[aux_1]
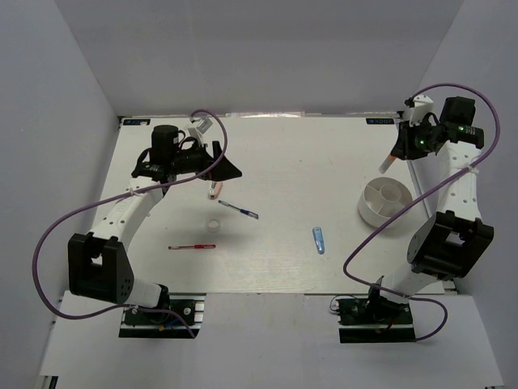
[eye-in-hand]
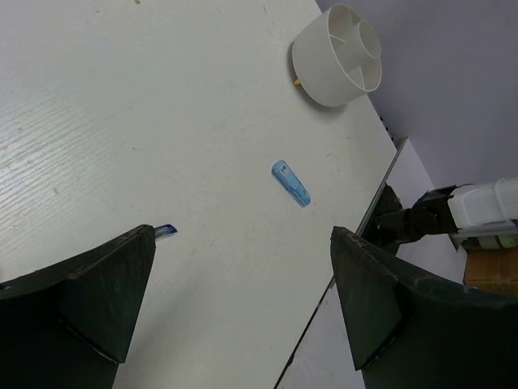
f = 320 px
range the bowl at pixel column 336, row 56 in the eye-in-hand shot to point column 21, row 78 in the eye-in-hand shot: 15.5 in
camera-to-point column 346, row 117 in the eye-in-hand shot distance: 25.3 in
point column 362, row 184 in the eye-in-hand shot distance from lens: 25.0 in
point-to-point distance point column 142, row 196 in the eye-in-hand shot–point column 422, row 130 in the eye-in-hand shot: 27.1 in
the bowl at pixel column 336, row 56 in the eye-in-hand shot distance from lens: 18.7 in
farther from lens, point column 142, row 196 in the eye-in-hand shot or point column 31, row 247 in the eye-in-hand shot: Point column 142, row 196 in the eye-in-hand shot
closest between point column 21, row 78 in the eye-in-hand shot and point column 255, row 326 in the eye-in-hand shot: Point column 21, row 78 in the eye-in-hand shot
